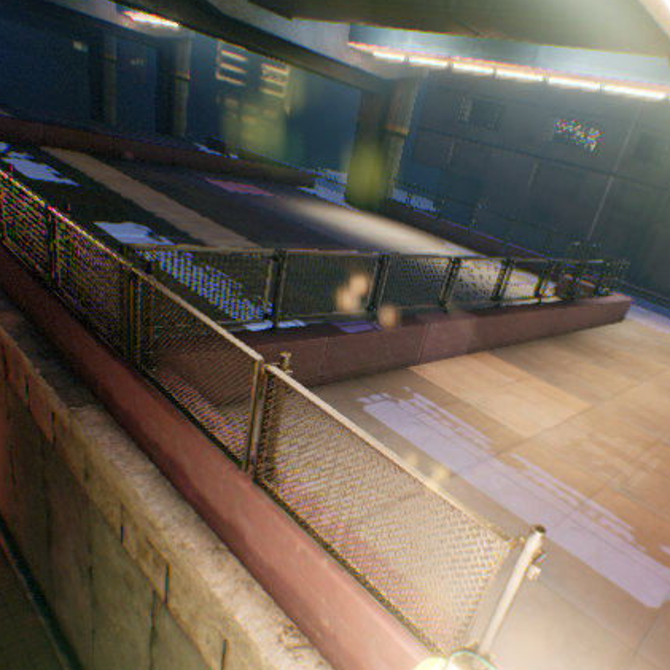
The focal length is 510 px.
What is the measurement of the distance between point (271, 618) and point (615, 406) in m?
9.49

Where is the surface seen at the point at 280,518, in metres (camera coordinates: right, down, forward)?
(-0.46, 1.62, 4.38)

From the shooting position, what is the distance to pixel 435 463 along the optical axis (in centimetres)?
729

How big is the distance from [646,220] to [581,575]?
111ft

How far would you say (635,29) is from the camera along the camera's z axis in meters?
12.0

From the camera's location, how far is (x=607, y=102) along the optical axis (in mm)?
31791

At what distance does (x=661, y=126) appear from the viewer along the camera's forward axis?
101ft

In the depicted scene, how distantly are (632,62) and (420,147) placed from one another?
26889mm

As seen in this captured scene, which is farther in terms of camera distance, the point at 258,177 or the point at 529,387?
the point at 258,177

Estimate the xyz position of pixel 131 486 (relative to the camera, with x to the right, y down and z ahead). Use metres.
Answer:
(-2.21, 1.71, 5.79)

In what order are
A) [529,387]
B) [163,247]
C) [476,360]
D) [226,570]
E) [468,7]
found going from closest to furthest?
[226,570] < [163,247] < [529,387] < [476,360] < [468,7]

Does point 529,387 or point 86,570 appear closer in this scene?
point 86,570

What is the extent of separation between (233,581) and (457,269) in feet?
27.0

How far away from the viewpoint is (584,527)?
21.0 ft

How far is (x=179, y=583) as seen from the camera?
5.61 m

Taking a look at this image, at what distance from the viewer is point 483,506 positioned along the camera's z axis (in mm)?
6480

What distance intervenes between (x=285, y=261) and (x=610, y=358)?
35.9ft

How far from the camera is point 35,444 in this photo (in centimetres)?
955

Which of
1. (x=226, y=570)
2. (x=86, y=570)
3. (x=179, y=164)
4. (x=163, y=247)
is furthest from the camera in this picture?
(x=179, y=164)

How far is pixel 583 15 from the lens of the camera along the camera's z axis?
1294 centimetres

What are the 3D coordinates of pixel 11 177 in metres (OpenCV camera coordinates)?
(-4.81, -2.29, 8.86)

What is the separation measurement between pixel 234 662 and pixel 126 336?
149 inches

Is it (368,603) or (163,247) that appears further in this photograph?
(163,247)
